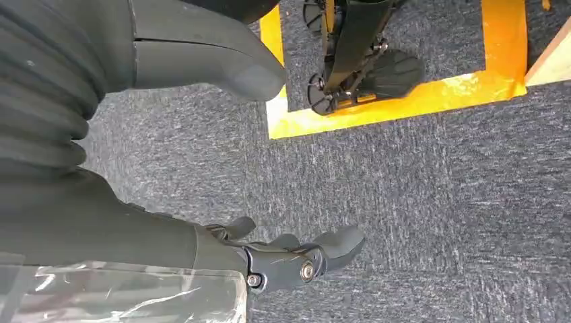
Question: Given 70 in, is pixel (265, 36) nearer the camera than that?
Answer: Yep.

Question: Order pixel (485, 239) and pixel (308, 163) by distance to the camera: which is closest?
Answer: Pixel (485, 239).

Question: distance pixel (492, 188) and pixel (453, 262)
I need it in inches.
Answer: ~6.2 in.

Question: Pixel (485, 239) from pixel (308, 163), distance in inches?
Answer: ~15.1 in.

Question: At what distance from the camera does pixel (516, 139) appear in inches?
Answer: ~19.8 in.

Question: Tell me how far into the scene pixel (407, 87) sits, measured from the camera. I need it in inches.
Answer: ~22.7 in.

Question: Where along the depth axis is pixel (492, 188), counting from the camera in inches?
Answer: ~20.5 in.

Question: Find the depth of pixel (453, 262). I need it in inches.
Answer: ~21.7 in.

